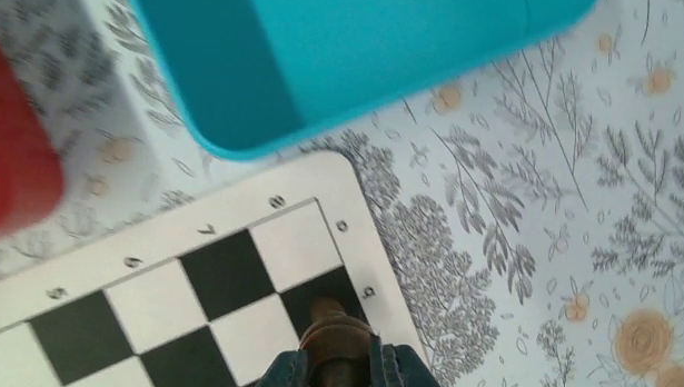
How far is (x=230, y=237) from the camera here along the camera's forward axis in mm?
234

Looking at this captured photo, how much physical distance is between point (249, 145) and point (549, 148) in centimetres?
16.3

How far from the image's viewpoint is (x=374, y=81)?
0.24m

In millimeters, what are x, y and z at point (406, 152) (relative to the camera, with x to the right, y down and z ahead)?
(33, -21, 250)

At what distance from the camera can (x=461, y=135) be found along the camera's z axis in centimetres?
25.5

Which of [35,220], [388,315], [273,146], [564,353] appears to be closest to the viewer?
[273,146]

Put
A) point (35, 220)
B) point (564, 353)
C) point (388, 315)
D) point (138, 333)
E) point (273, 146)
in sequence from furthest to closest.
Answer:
1. point (564, 353)
2. point (388, 315)
3. point (138, 333)
4. point (35, 220)
5. point (273, 146)

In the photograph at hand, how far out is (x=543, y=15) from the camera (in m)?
0.24

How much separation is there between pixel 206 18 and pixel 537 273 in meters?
0.22

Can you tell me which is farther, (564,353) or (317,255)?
(564,353)

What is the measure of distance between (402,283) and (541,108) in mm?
122

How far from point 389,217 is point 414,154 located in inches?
1.40

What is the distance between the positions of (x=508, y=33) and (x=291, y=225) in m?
0.15

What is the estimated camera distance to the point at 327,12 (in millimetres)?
236

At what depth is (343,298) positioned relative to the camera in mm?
246

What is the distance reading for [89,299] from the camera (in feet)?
0.73

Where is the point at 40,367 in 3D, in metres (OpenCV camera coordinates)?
(-0.142, 0.082, 0.220)

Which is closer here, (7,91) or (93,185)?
(7,91)

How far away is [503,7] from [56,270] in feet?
0.84

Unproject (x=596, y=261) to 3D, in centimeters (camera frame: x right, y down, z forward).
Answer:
(14.8, 4.0, 27.6)

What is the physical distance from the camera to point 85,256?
0.22 metres

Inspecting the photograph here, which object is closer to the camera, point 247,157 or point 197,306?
point 247,157

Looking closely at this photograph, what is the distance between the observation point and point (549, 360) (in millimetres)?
274
